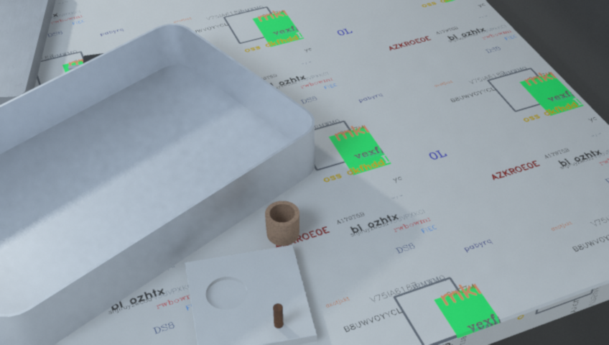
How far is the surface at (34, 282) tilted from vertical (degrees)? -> 90°
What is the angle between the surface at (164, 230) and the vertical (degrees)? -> 1°
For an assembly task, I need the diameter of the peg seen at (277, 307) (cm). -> 0.8cm
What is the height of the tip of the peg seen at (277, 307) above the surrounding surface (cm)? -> 2.3cm
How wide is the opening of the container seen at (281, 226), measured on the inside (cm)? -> 2.2cm
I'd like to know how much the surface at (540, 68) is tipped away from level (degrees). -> 0°
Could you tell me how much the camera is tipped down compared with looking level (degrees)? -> 44°
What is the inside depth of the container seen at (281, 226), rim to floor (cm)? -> 2.4cm
